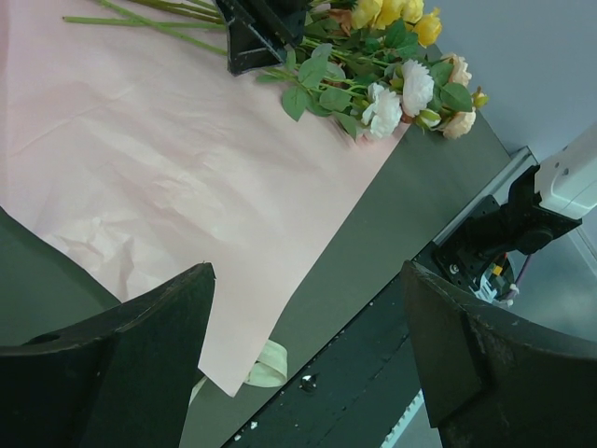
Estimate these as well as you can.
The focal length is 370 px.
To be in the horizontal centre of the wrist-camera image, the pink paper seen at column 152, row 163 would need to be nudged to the right.
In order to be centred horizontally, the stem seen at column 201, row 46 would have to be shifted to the right.
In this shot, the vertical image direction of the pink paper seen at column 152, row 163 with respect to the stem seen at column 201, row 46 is down.
